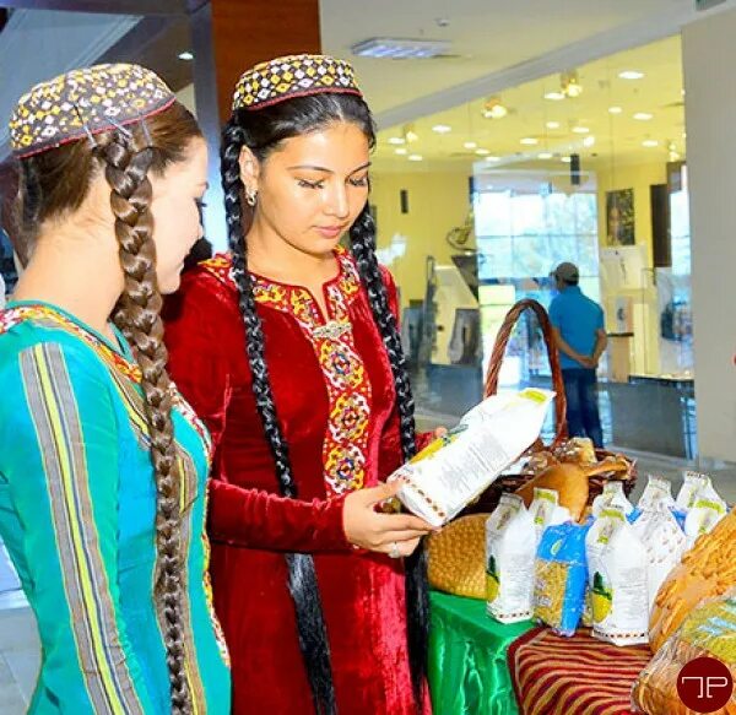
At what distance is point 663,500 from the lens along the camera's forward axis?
1.61 m

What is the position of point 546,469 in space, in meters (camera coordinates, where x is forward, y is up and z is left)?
(1.84, -0.18, -0.29)

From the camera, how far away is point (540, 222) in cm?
968

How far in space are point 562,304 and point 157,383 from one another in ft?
22.2

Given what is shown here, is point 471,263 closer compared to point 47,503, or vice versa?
point 47,503

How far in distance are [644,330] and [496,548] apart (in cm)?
710

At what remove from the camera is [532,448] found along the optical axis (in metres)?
2.00

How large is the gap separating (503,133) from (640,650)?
8.92m

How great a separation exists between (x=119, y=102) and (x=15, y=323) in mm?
237

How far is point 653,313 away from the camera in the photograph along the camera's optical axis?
8.42 m

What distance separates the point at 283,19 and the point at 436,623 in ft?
8.56

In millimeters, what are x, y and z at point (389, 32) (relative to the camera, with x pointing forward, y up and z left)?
(8180, 2320, -153)

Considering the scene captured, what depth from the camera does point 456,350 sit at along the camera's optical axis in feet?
35.3

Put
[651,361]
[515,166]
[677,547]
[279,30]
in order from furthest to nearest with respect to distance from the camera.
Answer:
[515,166] → [651,361] → [279,30] → [677,547]

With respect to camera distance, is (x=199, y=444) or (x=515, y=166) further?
(x=515, y=166)

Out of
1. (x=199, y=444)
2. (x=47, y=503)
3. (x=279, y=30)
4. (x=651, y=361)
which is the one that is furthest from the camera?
(x=651, y=361)

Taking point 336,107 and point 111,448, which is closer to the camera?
point 111,448

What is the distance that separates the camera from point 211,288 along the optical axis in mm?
1622

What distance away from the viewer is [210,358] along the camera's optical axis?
157cm

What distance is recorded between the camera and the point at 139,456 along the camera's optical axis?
1056mm

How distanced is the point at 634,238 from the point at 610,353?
35.2 inches

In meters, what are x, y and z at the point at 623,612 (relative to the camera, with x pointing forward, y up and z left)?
(1.50, -0.33, -0.33)

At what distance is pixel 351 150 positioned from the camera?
5.15 ft
